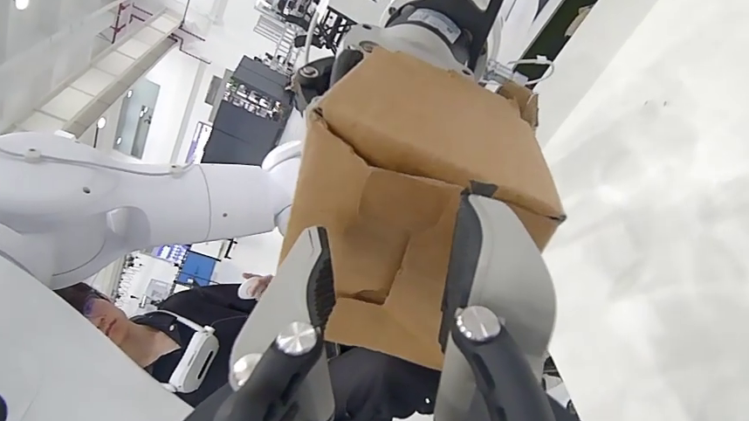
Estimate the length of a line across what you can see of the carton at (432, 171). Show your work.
Physical span ~ 12.2 cm
Opposite edges: (387, 352), (458, 73)
Span in pixels = sqrt((458 - 387)**2 + (352 - 73)**2) = 288 px
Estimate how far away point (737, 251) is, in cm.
31.2
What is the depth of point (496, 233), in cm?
9.7
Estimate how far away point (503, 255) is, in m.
0.09
